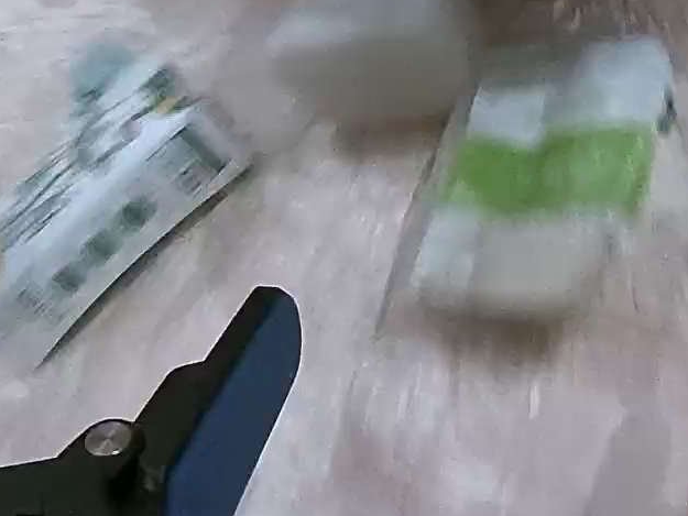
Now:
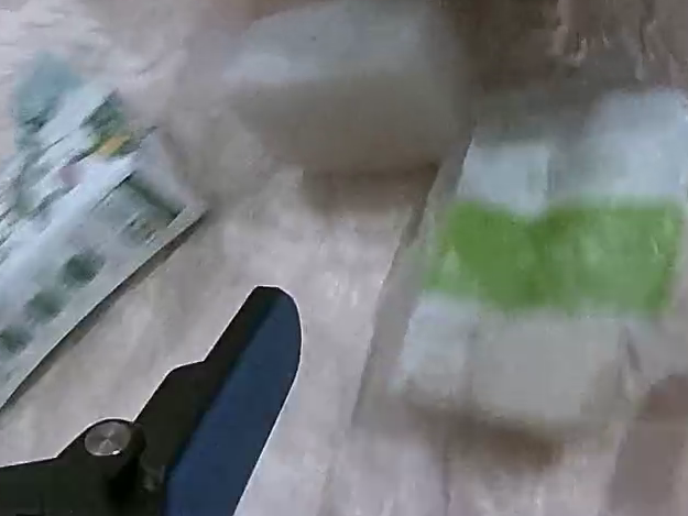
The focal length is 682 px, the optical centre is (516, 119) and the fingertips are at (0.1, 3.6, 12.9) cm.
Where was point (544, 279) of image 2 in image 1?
[539, 194]
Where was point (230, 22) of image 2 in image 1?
[269, 9]
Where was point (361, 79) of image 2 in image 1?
[387, 39]
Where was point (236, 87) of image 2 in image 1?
[278, 53]
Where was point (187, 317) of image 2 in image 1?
[229, 262]
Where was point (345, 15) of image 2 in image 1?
out of view
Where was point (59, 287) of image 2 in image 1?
[115, 231]
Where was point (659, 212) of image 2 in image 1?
[633, 134]
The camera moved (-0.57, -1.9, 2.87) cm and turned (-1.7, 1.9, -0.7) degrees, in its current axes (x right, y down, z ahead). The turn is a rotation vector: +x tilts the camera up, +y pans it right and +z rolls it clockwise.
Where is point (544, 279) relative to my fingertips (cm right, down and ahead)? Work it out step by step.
In image 1: (539, 194)
Lens distortion: small
Corrected for the turn = (539, 194) rotated by (1.7, -1.9, 0.7) degrees = (516, 174)
Disparity in y = 174 - 279 = -105 px
Pixels from centre = 174 - 119 = 55 px
Depth = (focal length * move down - pixels from centre * move ahead) / disparity = (682 * (-1.9) - 55 * 2.87) / (-105) = (-1295.8 - 157.85) / (-105) = -1453.65 / (-105) = 13.8 cm
Right of the camera = (x - centre x) * depth / focal length = (544 - 516) * 13.8 / 682 = 0.6 cm
Down from the camera = (y - centre y) * depth / focal length = (279 - 119) * 13.8 / 682 = 3.2 cm
Offset = (right, down, depth) - fingertips = (0.6, 3.2, 13.8) - (0.1, 3.6, 12.9) = (0.5, -0.4, 0.9) cm
Between the fingers? maybe
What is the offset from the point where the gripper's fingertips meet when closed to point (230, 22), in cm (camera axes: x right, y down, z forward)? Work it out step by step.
In image 1: (269, 9)
Lens distortion: noticeable, but triangulation still works here
Corrected for the turn = (269, 9) rotated by (1.7, -1.9, 0.7) degrees = (243, -17)
Disparity in y = -17 - 22 = -39 px
Pixels from centre = -17 - 119 = -136 px
Depth = (focal length * move down - pixels from centre * move ahead) / disparity = (682 * (-1.9) - (-136) * 2.87) / (-39) = (-1295.8 - (-390.32)) / (-39) = -905.48 / (-39) = 23.2 cm
Right of the camera ≈ -10.5 cm
Down from the camera ≈ -3.6 cm
Offset = (right, down, depth) - fingertips = (-10.5, -3.6, 23.2) - (0.1, 3.6, 12.9) = (-10.6, -7.2, 10.3) cm
Between the fingers? no
